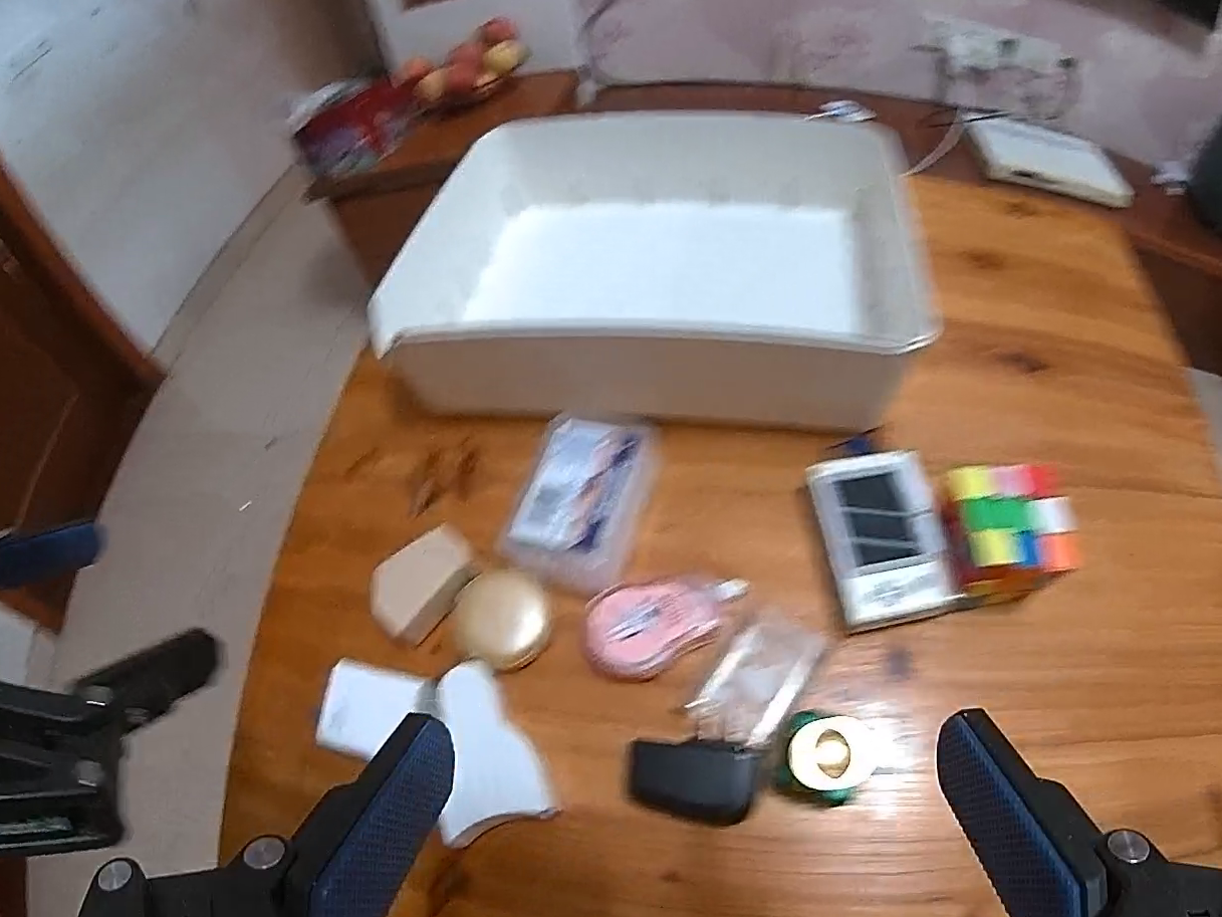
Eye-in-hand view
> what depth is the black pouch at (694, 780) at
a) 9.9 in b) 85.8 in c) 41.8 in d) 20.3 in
a) 9.9 in
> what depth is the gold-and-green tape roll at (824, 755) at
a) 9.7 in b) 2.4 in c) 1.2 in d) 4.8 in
a) 9.7 in
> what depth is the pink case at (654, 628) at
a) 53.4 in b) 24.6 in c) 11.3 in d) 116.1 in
c) 11.3 in
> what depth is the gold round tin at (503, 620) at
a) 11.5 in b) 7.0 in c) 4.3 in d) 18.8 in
a) 11.5 in
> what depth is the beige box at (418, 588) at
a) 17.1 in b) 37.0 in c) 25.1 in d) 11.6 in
d) 11.6 in
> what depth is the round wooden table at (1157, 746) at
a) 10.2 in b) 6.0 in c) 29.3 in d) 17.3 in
a) 10.2 in
